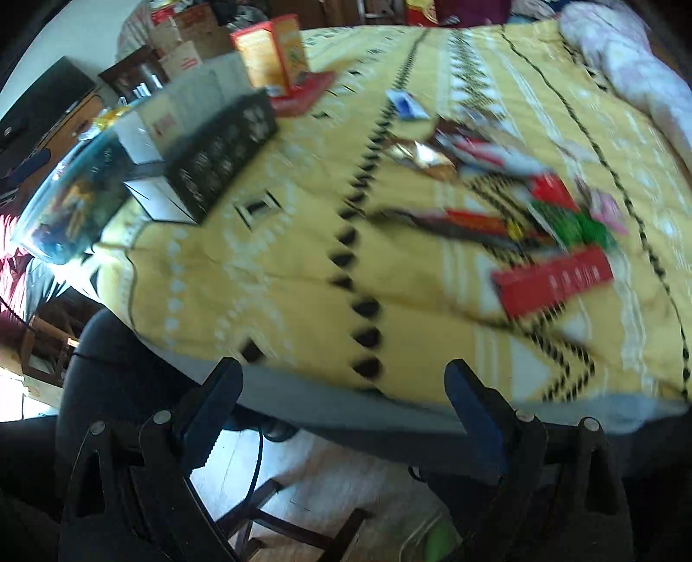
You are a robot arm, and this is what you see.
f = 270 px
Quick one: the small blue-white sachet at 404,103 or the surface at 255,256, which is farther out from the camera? small blue-white sachet at 404,103
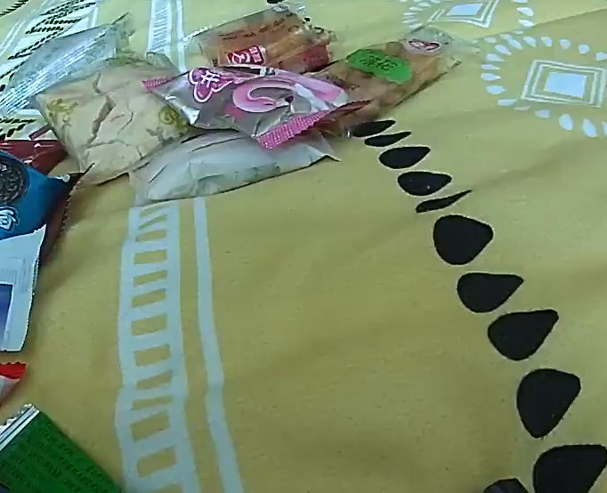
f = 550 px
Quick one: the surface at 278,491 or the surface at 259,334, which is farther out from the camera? surface at 259,334
